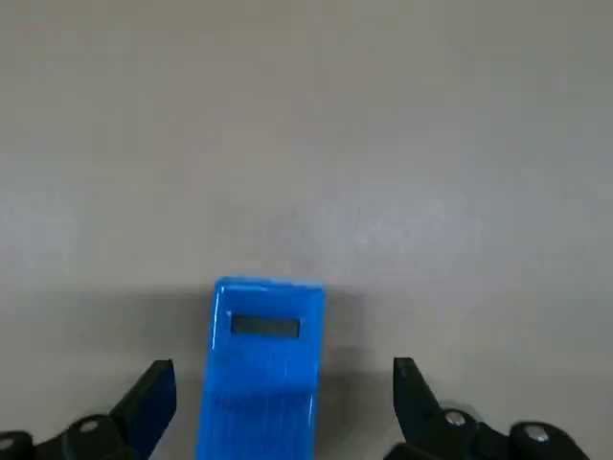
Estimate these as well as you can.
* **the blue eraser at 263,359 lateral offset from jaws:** 1.0 cm to the left.
